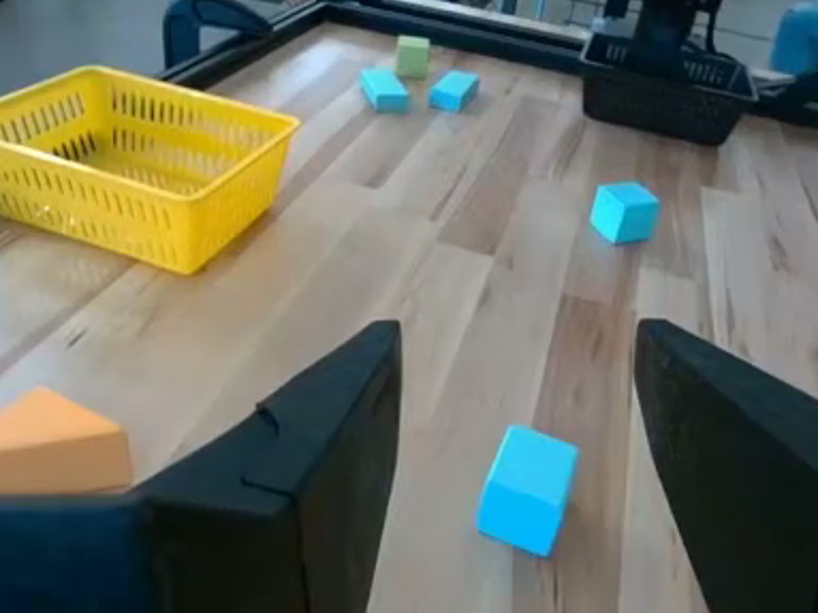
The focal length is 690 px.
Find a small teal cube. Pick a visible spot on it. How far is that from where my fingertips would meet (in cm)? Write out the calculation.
Where the fingertips would meet: at (530, 356), depth ≈ 11.0 cm
Small teal cube: at (526, 494), depth ≈ 24.9 cm
Ahead = object depth - fingertip depth = 24.9 - 11.0 = 13.9 cm
Right of the fingertips ≈ 1.2 cm
Down from the fingertips ≈ 7.4 cm
Total distance = √(ahead² + right² + down²) = √(13.9² + 1.2² + 7.4²) = 15.8 cm
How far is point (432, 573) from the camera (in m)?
0.249
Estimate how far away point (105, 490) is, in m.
0.258
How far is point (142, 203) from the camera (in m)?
0.341
